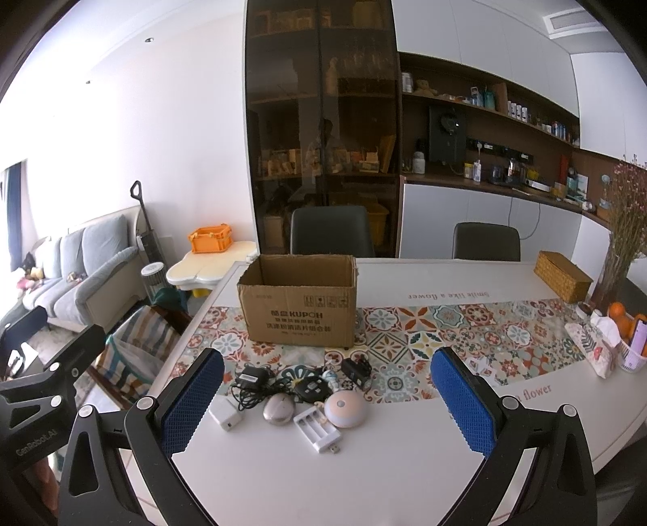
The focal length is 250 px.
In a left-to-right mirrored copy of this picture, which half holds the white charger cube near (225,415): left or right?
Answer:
right
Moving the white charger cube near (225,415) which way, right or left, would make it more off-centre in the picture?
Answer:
left
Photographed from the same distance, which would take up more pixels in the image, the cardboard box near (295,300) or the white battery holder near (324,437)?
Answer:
the cardboard box
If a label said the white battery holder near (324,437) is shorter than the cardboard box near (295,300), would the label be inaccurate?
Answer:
no
